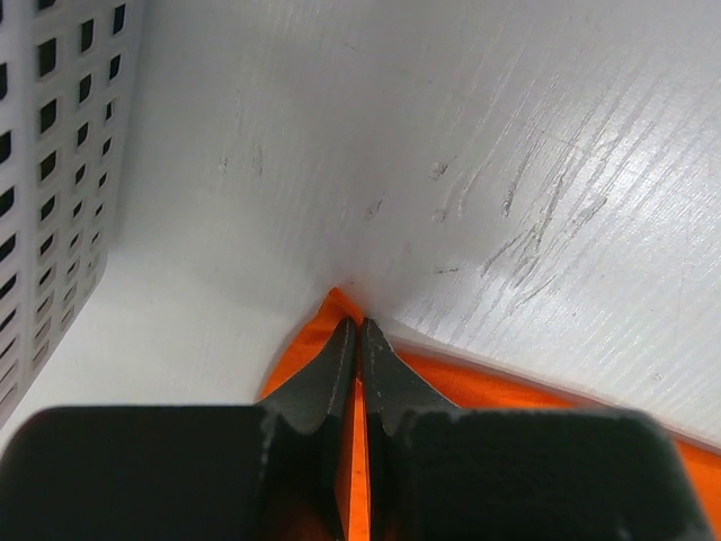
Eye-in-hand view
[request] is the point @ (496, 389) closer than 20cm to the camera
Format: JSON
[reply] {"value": true}
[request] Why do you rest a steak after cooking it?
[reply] Resting helps the meat hold on to its juices when you cut it.
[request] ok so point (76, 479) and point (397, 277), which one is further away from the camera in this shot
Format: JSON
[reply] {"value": "point (397, 277)"}
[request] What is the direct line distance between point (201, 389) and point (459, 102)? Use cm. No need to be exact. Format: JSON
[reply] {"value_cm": 17}
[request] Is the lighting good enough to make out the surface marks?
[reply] Yes, the scuffs are clearly visible.
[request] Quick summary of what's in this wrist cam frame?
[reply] A dark gripper is pinching or touching the edge of a piece of orange fabric on a scuffed pale surface, with a light perforated plastic object at the left.
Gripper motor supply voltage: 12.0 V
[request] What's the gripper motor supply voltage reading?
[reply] 12.0 V
